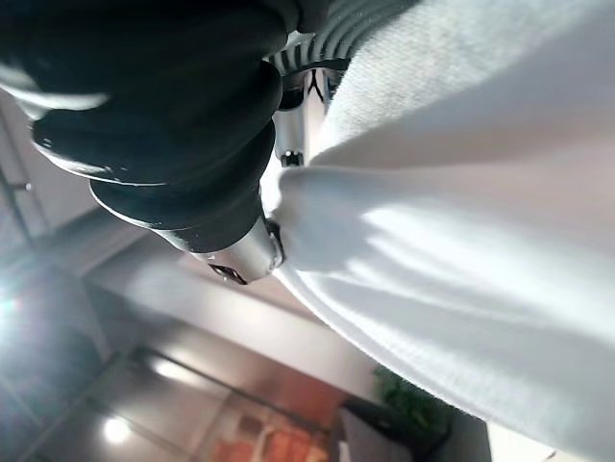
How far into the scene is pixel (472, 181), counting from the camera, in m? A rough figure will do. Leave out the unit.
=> 0.09
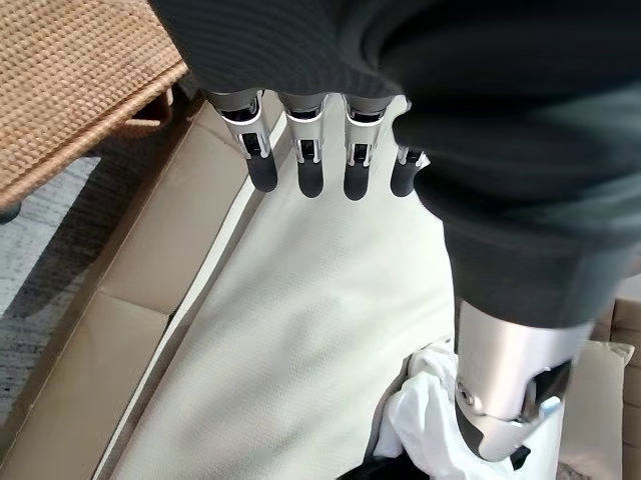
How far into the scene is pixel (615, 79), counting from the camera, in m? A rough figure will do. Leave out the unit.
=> 0.04
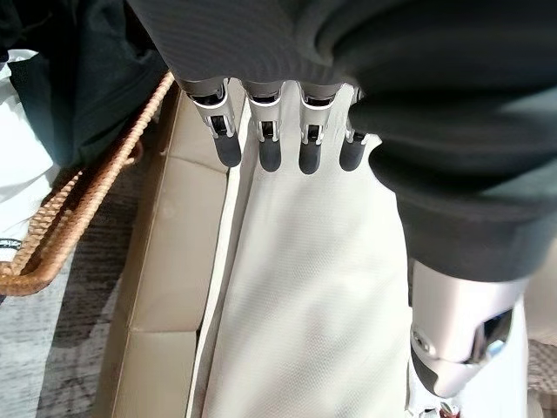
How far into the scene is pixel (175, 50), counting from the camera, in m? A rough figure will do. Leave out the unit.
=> 0.08
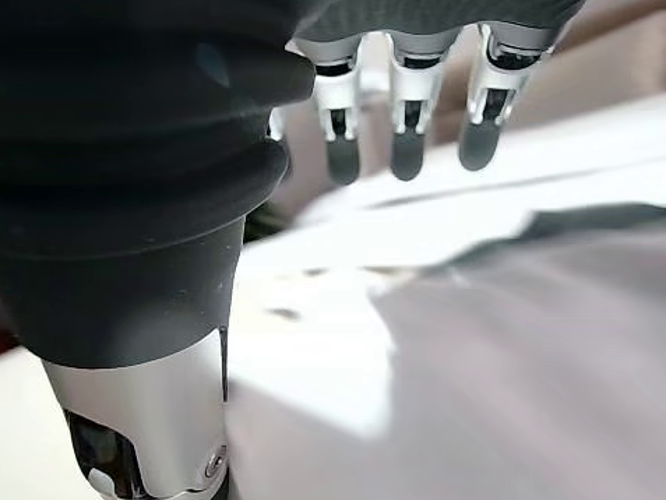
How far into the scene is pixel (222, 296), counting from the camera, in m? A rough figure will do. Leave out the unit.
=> 0.07
